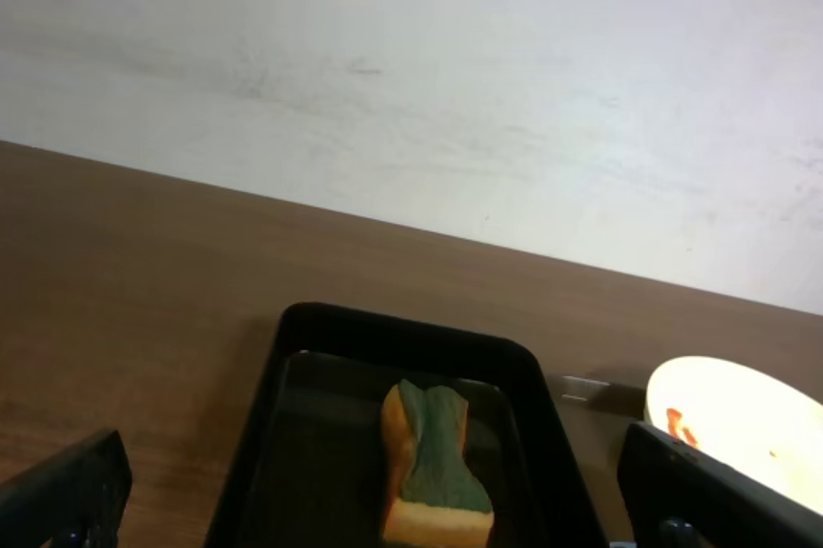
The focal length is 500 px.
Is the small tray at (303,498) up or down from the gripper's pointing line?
Down
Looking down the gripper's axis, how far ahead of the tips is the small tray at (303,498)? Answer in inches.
4.7 in
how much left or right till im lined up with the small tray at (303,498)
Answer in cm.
Left: 4.1 cm
